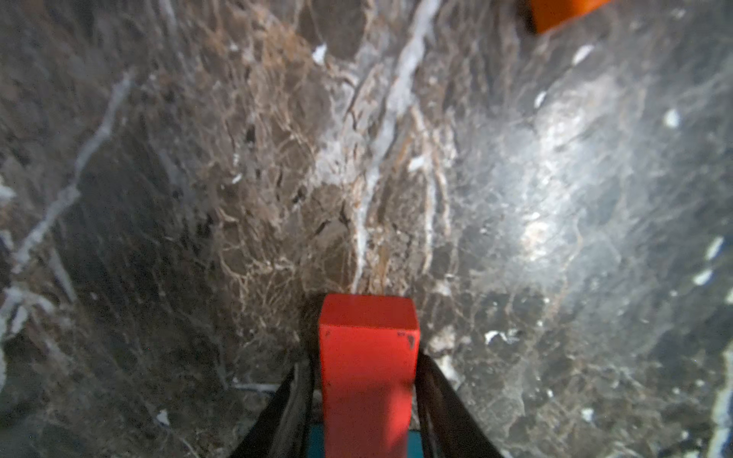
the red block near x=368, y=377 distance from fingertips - 0.017 meters
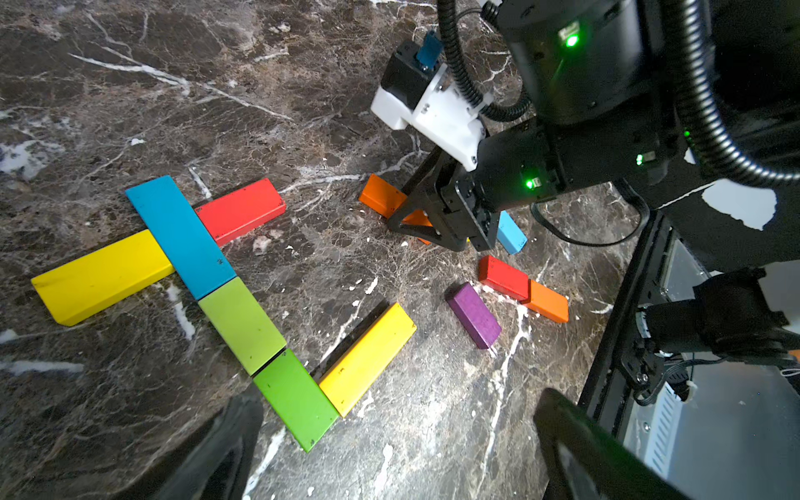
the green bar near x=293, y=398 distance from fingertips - 0.133 meters
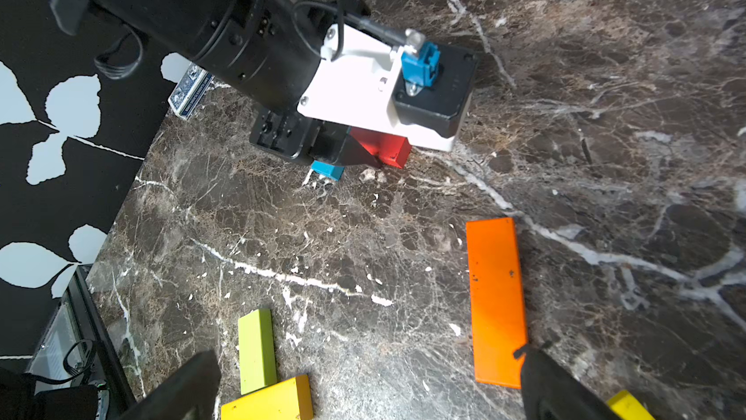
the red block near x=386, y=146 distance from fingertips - 0.179 meters
